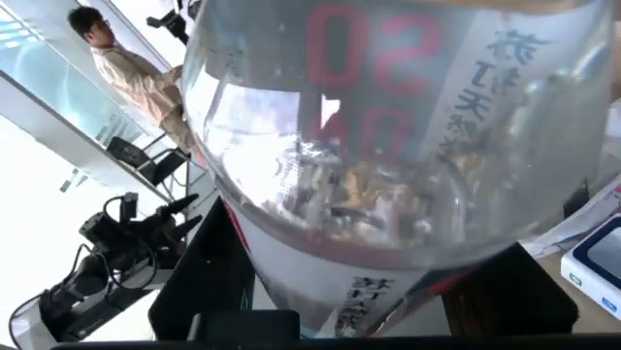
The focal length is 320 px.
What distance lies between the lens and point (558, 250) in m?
0.48

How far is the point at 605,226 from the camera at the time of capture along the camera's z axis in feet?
1.50

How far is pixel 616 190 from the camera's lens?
464 mm

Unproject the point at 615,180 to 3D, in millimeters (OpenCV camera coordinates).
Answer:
(454, 14, 464)

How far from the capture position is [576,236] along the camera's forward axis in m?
0.47

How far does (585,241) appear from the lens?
1.503 ft

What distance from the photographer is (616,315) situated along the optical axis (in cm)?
40.9

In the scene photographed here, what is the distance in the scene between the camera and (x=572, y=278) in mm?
452

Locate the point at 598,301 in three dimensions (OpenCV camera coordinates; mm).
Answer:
(395, 179, 427)

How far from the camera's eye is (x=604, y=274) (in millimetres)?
427

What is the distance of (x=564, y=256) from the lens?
0.46m
